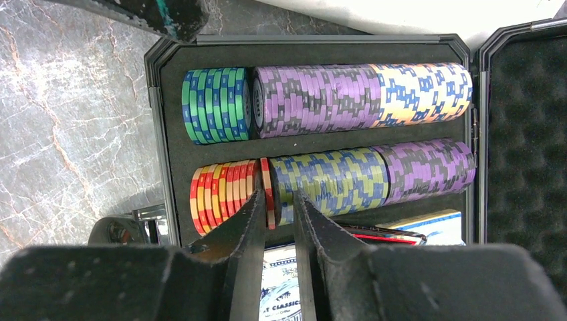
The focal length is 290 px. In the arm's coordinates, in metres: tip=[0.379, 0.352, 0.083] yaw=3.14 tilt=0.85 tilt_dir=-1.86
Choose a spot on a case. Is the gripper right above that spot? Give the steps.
Case: at (511, 125)
Where the gripper would land: (277, 193)
Offset right in the picture ~ 0.181 m
Offset up in the picture ~ 0.038 m
Picture right, in the arm's axes = (cos(yaw), sin(yaw)) = (cos(3.14), sin(3.14)) = (-1.000, 0.002)
Picture up, in the arm's axes = (-sin(yaw), cos(yaw)) = (-0.002, -1.000)
Move = offset right * picture right + offset up * picture up = 0.181 * (-1.000, 0.002) + 0.038 * (-0.002, -1.000) = (-0.181, -0.038) m
New position = tip + move = (0.379, 0.352) + (-0.181, -0.038) = (0.198, 0.314) m
Length of the move = sqrt((-0.181)**2 + (-0.038)**2) = 0.185 m
Lined up (within 0.02 m)? 0.185 >= 0.02, so no
